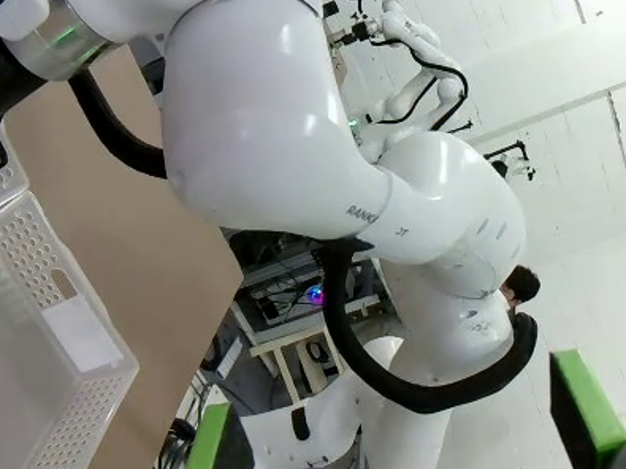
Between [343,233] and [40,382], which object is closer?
[343,233]

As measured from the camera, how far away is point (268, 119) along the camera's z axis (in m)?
0.261

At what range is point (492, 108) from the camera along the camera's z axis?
382.0 centimetres

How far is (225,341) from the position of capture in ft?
8.789

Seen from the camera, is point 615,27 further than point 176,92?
Yes

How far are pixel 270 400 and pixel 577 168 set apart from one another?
2719 mm

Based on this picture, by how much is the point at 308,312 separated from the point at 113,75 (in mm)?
2136

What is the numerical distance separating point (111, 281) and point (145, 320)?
0.244ft

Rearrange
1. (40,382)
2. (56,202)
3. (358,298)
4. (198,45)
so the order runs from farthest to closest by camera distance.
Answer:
1. (358,298)
2. (56,202)
3. (40,382)
4. (198,45)

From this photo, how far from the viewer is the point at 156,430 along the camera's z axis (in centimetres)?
66.9

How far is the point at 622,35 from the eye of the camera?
3399 millimetres

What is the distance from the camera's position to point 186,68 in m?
0.279

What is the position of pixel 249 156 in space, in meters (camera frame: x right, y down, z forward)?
(-0.029, -0.036, 0.263)

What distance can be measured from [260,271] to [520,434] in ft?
5.629

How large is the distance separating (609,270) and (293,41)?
4134mm

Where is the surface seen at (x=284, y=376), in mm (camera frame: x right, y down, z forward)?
(-155, 726, 2902)

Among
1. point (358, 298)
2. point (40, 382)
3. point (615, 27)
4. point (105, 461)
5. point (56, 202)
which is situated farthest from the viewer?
point (615, 27)

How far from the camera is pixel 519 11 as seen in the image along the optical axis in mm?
3500

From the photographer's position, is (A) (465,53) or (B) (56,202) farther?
(A) (465,53)

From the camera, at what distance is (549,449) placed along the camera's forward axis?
2771 mm

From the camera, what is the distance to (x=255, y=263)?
2835mm

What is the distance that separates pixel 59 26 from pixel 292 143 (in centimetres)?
13.9

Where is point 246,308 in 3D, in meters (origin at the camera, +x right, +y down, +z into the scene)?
(-0.346, 0.378, 2.943)
